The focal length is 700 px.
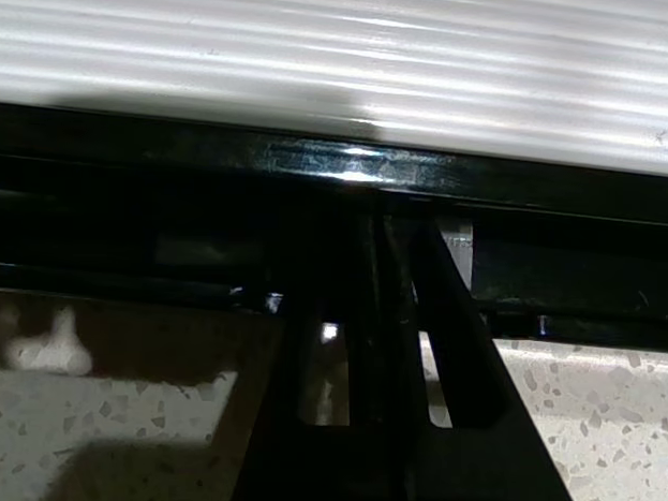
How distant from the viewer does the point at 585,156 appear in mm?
99

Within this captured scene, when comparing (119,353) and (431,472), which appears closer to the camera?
(431,472)

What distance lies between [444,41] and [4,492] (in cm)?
12.7

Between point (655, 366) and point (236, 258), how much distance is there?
0.103 meters

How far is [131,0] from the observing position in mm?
95

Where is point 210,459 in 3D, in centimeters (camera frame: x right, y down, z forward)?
(-2.7, 4.6, 15.1)

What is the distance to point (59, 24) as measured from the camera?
0.307ft

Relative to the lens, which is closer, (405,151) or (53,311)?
(405,151)

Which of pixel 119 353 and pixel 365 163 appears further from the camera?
pixel 119 353

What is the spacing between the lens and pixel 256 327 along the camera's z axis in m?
0.157

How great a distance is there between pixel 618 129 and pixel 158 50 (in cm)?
6.5

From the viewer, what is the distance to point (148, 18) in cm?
9.5

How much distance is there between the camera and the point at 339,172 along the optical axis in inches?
3.78

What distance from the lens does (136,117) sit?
0.094 meters

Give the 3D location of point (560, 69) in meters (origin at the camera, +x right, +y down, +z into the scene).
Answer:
(0.032, -0.026, 0.099)

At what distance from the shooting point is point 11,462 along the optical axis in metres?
0.146

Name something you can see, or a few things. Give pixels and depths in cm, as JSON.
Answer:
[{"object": "ribbed white lid", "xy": [315, 12], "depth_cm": 9.7}]

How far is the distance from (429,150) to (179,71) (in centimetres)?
3.6
